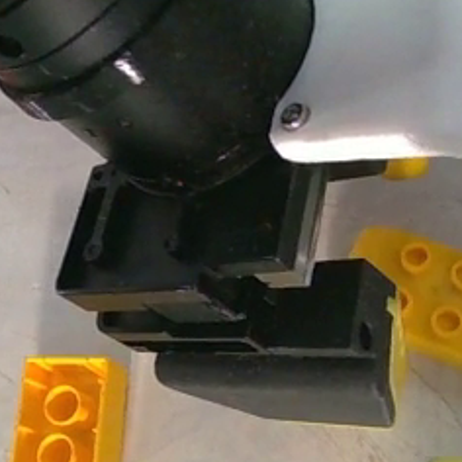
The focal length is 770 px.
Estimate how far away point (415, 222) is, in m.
0.268
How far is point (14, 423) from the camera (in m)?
0.281
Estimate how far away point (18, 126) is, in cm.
34.1
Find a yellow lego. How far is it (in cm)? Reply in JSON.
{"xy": [71, 410], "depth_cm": 25.9}
